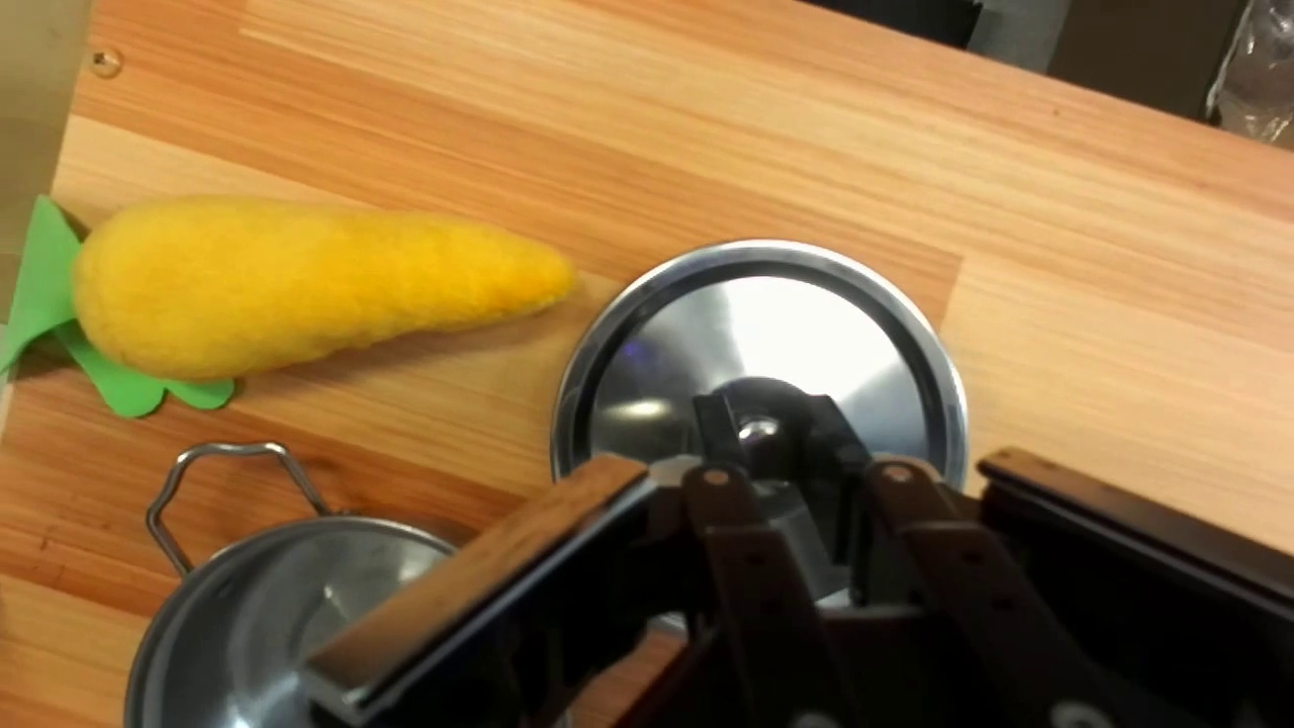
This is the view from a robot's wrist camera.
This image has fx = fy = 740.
Q: Let me know whether the yellow plush carrot exceeds 2 centimeters in width. True or false?
A: true
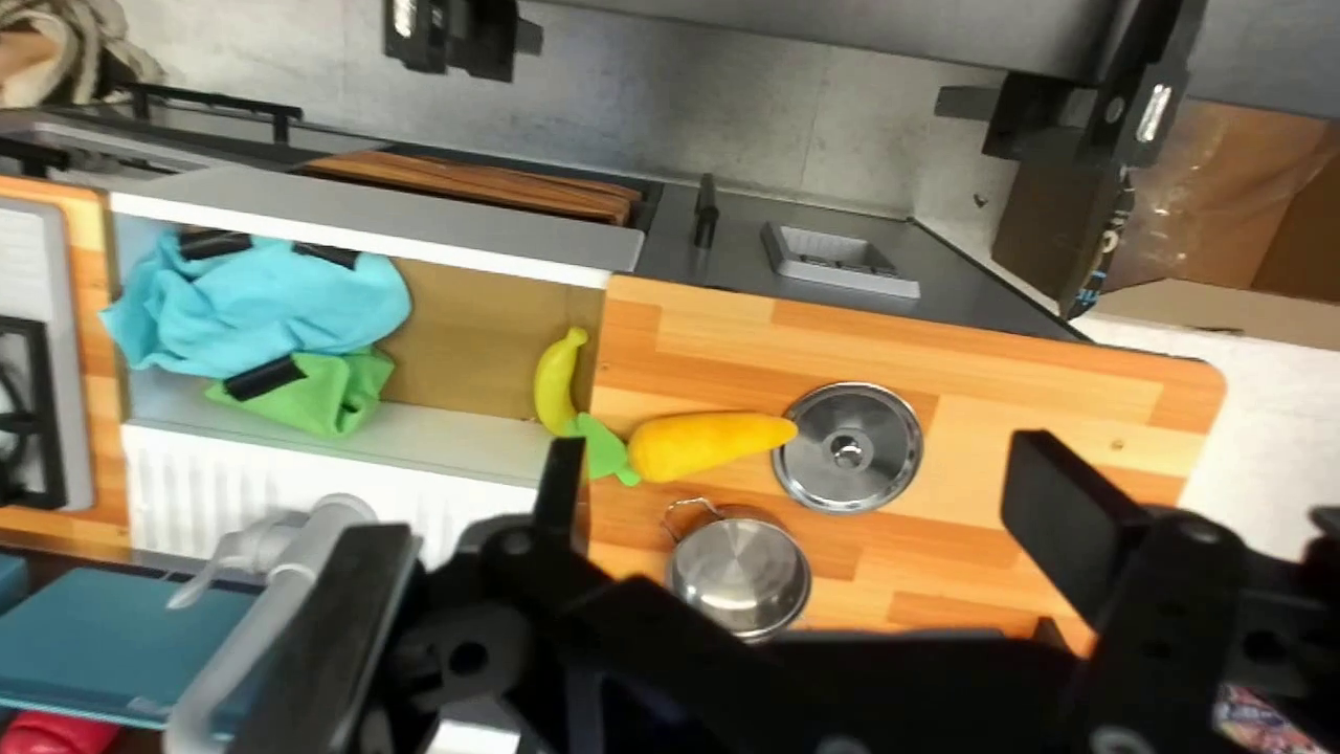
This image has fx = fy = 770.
Q: Let me know whether the lid exceeds 20 centimeters in width. True or false?
A: false
